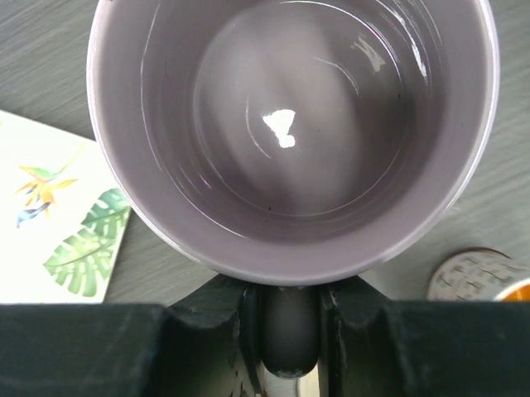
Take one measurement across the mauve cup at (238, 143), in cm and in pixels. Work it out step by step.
Actual size ~ 8.9 cm
Edges: (99, 143), (485, 143)
Size in the image = 485 - 99 = 386 px
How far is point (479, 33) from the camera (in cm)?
8.2
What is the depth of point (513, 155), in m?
0.33
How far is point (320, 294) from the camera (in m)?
0.10
